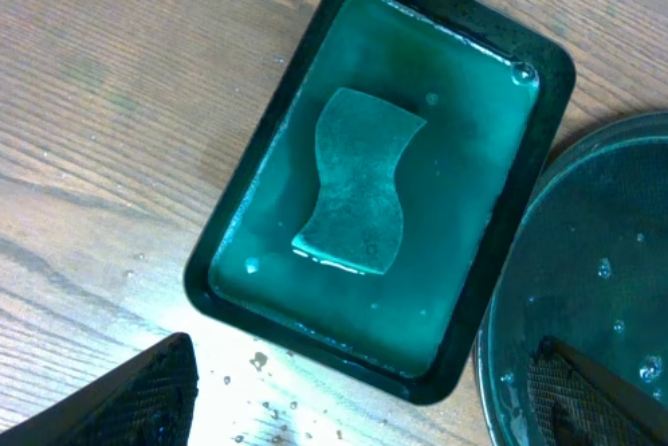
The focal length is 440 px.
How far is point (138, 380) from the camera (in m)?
0.073
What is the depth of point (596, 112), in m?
0.358
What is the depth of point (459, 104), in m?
0.336
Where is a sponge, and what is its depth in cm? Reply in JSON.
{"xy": [362, 176], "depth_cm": 29.6}
